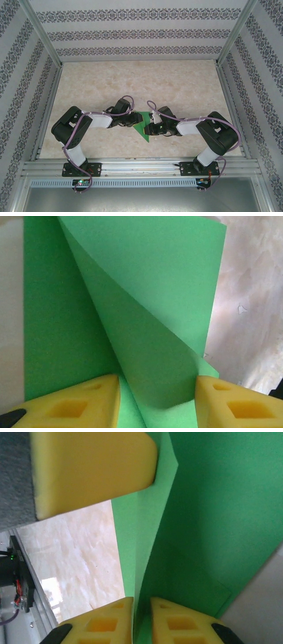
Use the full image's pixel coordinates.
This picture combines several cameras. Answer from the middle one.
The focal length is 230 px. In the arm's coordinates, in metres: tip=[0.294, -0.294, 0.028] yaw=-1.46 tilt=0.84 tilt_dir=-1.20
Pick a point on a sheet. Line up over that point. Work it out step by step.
Sheet: at (147, 276)
Going straight down, the gripper lands at: (157, 386)
Offset right in the image ≈ 0.006 m (measured parallel to the ground, though from here the point appears left of the landing spot)
Offset up in the image ≈ 0.043 m
Image right, in the arm's axes = (cos(yaw), sin(yaw)) = (cos(-1.46), sin(-1.46)) = (0.111, -0.994)
Image up, in the arm's axes = (-sin(yaw), cos(yaw)) = (0.994, 0.111)
Move = offset right × image right + offset up × image up = 0.006 × (0.111, -0.994) + 0.043 × (0.994, 0.111) = (0.043, -0.001) m
Goal = tip + move = (0.294, -0.294) + (0.043, -0.001) = (0.337, -0.295) m
Length of the move = √(0.043² + (-0.001)²) = 0.043 m
Lined up to begin with (within 0.02 m)? 0.043 ≥ 0.02, so no
